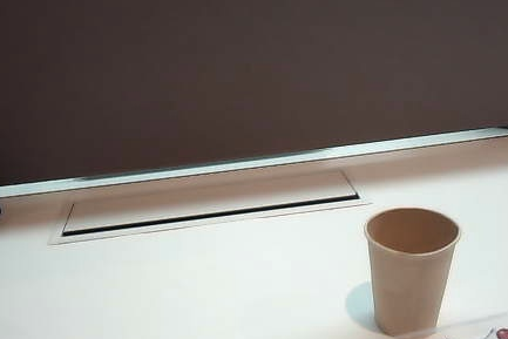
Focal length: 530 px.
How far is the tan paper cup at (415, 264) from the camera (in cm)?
43.8
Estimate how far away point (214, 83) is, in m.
0.69
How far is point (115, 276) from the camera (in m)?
0.56
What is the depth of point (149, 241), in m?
0.62
